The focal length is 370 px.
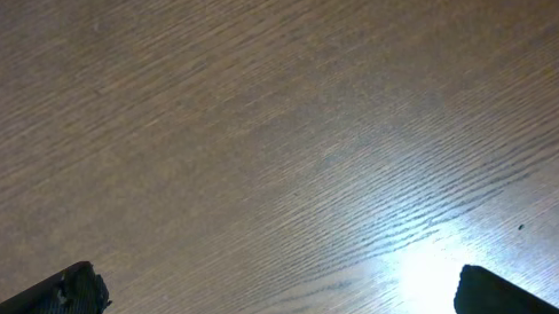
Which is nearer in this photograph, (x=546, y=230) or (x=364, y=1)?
(x=364, y=1)

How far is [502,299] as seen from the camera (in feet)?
0.254

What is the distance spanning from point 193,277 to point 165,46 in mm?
156

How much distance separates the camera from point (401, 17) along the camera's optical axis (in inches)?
9.74

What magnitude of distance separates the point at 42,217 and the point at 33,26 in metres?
0.119

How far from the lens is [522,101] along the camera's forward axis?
0.882 feet

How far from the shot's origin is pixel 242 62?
239mm

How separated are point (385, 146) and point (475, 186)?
0.078 metres

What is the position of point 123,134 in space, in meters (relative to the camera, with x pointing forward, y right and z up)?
(0.236, -0.100, 0.014)

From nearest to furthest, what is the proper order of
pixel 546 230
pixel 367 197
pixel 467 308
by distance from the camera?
1. pixel 467 308
2. pixel 367 197
3. pixel 546 230

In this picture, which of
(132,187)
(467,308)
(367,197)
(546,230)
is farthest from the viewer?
(546,230)

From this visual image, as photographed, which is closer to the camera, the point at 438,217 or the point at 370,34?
the point at 370,34

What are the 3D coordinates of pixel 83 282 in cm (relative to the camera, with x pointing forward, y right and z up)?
(8.7, -4.6, -2.9)

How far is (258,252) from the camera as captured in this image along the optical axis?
26.1 centimetres

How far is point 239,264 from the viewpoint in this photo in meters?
0.261

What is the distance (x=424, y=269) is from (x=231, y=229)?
14.7cm

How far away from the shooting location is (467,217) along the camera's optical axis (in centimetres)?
27.8

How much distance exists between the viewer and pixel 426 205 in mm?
272

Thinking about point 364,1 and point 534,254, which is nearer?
point 364,1

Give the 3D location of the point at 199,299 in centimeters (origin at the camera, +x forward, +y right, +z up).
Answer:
(26.1, -5.6, -9.9)

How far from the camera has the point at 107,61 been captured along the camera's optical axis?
0.228 meters

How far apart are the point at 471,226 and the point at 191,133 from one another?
0.706 ft

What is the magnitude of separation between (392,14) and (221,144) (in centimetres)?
14.4
